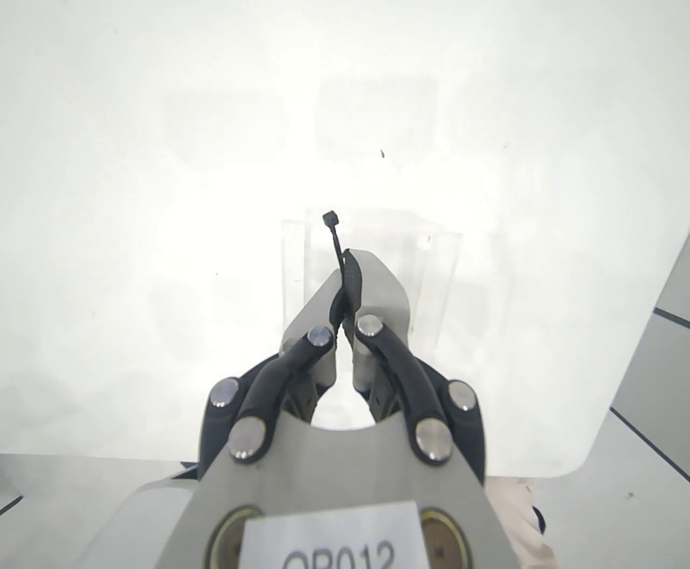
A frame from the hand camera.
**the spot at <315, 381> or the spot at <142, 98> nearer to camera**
Checking the spot at <315, 381> against the spot at <142, 98>, the one with less depth is the spot at <315, 381>.

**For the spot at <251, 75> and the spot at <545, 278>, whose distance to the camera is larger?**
Of the spot at <251, 75> and the spot at <545, 278>, the camera is farther from the spot at <545, 278>.

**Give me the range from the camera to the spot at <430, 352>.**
The distance between the lens and the spot at <430, 352> is 19.3 cm.

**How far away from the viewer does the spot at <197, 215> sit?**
From the viewpoint of this photo, the spot at <197, 215> is 16.4 cm away.

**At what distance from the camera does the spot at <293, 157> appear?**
Relative to the camera, the spot at <293, 157> sits at a depth of 14.8 cm.

